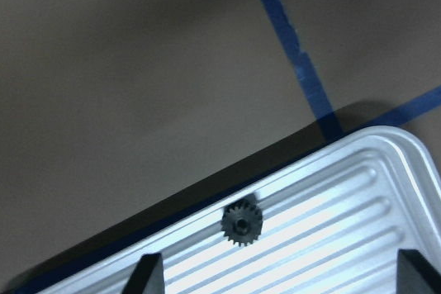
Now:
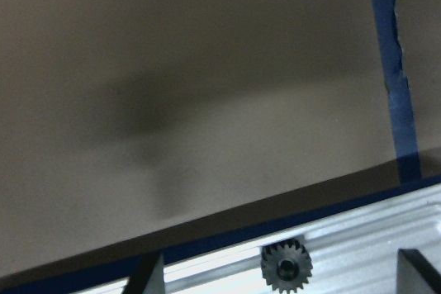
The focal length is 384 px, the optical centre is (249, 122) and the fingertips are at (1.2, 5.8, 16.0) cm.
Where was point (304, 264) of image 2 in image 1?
[255, 219]
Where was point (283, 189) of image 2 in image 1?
[228, 163]
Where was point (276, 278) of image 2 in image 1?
[234, 234]
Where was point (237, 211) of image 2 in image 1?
[193, 188]
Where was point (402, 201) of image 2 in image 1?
[328, 152]
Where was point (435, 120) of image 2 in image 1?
[341, 83]
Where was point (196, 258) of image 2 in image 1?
[166, 229]
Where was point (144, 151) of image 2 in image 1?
[120, 151]
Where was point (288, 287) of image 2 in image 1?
[245, 240]
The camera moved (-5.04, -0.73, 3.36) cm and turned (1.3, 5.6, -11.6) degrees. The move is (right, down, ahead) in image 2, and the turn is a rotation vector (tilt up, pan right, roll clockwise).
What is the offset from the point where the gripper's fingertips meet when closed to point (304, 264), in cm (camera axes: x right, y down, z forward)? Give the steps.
Same point in image 1: (255, 219)
Lens distortion: small
Corrected for the turn = (255, 219) rotated by (-1.3, -5.6, 11.6) degrees = (197, 224)
Parallax in x = 197 - 304 = -107 px
Pixels from centre = 197 - 249 = -52 px
Depth = (focal length · move right - pixels from centre · move ahead) / parallax = (384 · (-5.04) - (-52) · 3.36) / (-107) = (-1935.36 - (-174.72)) / (-107) = -1760.64 / (-107) = 16.5 cm
Right of the camera = (x - centre x) · depth / focal length = (304 - 249) · 16.5 / 384 = 2.4 cm
Down from the camera = (y - centre y) · depth / focal length = (264 - 122) · 16.5 / 384 = 6.1 cm
From the fingertips = (right, down, depth) - fingertips = (2.4, 6.1, 16.5) - (1.2, 5.8, 16.0) = (1.2, 0.3, 0.5) cm
Would the fingertips close on that exact spot? yes
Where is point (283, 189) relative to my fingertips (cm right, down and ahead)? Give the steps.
Same point in image 1: (228, 163)
Lens distortion: small
Corrected for the turn = (228, 163) rotated by (-1.3, -5.6, 11.6) degrees = (181, 163)
Parallax in x = 181 - 283 = -102 px
Pixels from centre = 181 - 249 = -68 px
Depth = (focal length · move right - pixels from centre · move ahead) / parallax = (384 · (-5.04) - (-68) · 3.36) / (-102) = (-1935.36 - (-228.48)) / (-102) = -1706.88 / (-102) = 16.7 cm
Right of the camera = (x - centre x) · depth / focal length = (283 - 249) · 16.7 / 384 = 1.5 cm
Down from the camera = (y - centre y) · depth / focal length = (189 - 122) · 16.7 / 384 = 2.9 cm
From the fingertips = (right, down, depth) - fingertips = (1.5, 2.9, 16.7) - (1.2, 5.8, 16.0) = (0.3, -2.9, 0.7) cm
Would the fingertips close on that exact spot? no
